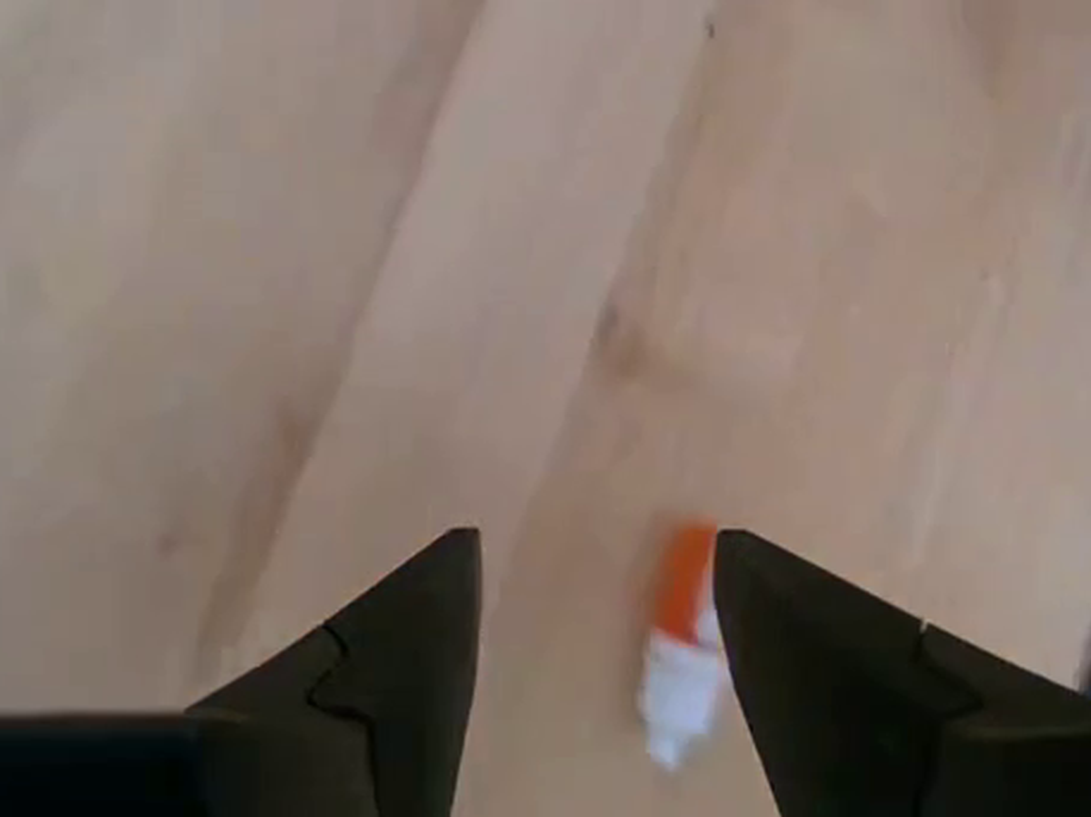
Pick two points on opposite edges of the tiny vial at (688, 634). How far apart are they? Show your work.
Real span: about 5.6 cm
Endpoints: (670, 768), (704, 523)
Apparent span = sqrt((704 - 670)^2 + (768 - 523)^2) = 247 px
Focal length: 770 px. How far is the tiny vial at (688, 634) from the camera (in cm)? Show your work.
Depth = focal length * real span / apparent span = 770 * 5.6 / 247 = 17.5 cm
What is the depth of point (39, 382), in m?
0.140
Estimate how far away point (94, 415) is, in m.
0.142
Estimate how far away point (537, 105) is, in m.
0.162
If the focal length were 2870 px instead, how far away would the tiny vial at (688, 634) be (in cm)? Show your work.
Depth = focal length * real span / apparent span = 2870 * 5.6 / 247 = 65.1 cm
